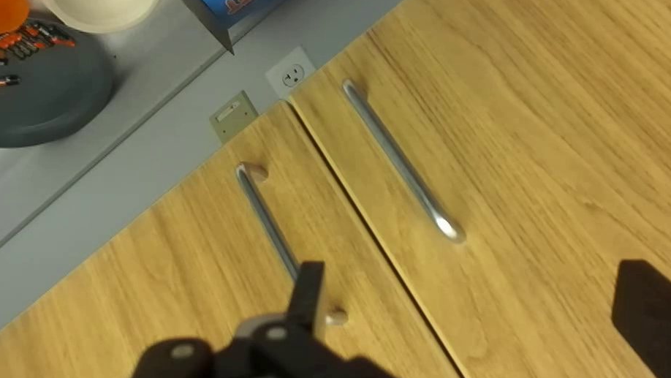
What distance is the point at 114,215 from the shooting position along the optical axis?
2.870 feet

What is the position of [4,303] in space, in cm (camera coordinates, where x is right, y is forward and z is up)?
(-55.7, 92.7, -19.3)

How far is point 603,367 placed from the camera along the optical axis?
238 mm

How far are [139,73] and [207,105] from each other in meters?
0.150

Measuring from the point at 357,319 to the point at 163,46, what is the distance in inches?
29.02

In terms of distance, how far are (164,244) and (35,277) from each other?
27.41 inches

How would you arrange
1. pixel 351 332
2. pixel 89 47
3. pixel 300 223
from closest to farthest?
1. pixel 351 332
2. pixel 300 223
3. pixel 89 47

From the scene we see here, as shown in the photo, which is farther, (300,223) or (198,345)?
(300,223)

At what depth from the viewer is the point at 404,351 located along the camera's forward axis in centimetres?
27.6

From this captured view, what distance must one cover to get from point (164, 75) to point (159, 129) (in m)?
0.088

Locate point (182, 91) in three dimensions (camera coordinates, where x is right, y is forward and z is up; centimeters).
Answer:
(-24.1, 87.0, 15.3)

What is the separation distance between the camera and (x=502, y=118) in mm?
286

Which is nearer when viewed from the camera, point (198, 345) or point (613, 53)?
point (198, 345)

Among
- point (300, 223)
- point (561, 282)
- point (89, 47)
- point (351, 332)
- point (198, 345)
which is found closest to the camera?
point (198, 345)

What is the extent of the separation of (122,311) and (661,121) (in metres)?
0.327

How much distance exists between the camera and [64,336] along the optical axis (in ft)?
1.180

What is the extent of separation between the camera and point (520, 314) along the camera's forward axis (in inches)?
10.15

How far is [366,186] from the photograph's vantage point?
30.7 centimetres

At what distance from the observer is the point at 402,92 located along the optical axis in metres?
0.313

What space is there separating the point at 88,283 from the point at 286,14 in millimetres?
572

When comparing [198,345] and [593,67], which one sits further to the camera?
[593,67]

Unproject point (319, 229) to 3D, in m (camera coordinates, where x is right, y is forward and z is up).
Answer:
(-0.009, 0.312, -0.024)

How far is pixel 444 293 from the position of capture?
0.275 metres
